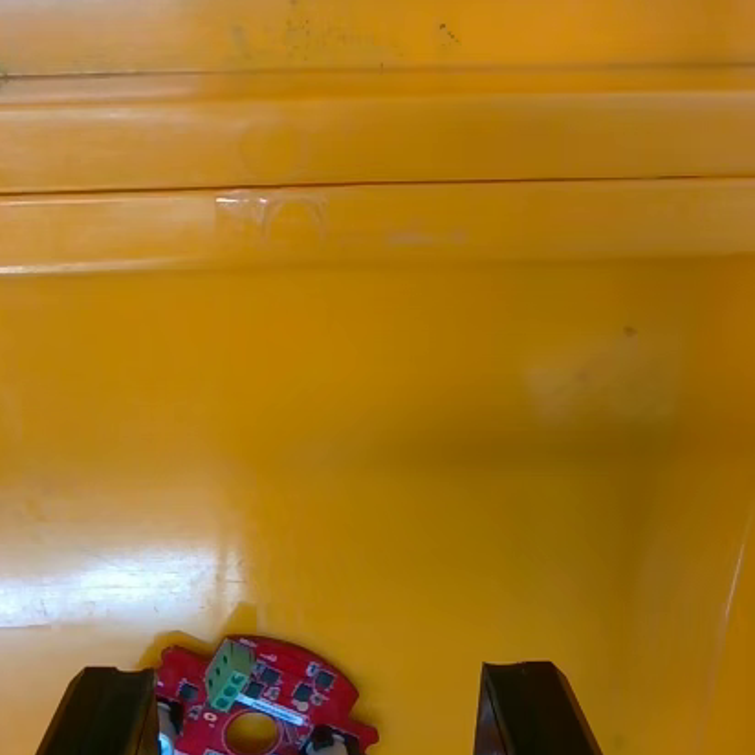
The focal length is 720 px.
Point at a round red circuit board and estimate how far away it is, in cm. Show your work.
Pixel: (255, 744)
Edge pixels: (170, 745), (366, 748)
Size in the image = sqrt((366 - 170)^2 + (748 - 745)^2) = 196 px
True size ≈ 7.1 cm
Depth = focal length * true size / size in the image = 720 * 7.1 / 196 = 26.1 cm
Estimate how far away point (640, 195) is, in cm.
13.3
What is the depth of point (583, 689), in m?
0.266
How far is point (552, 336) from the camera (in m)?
0.213
